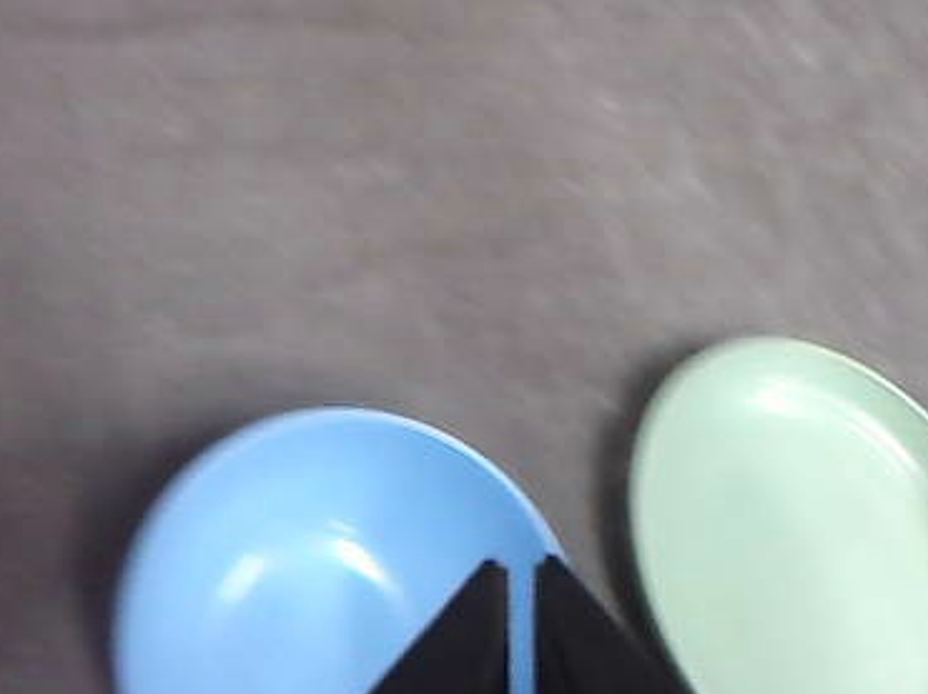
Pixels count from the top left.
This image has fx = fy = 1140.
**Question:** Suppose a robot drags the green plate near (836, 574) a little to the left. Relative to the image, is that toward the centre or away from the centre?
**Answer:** toward the centre

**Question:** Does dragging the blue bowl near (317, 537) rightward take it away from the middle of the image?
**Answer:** no

